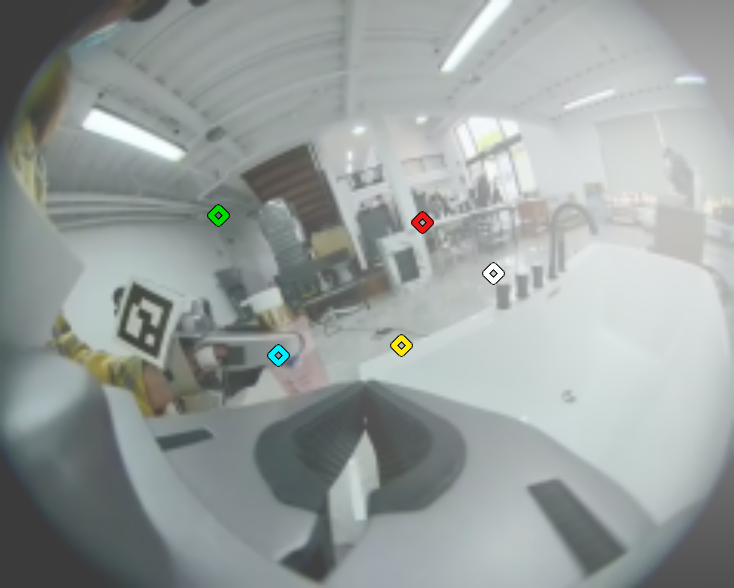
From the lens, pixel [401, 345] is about 1.37 meters away.
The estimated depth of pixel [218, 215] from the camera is 2.96 meters.
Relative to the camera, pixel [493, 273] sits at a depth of 1.94 meters.
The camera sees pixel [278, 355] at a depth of 0.16 meters.
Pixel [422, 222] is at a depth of 2.67 meters.
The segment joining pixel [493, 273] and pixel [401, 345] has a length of 1.60 meters.
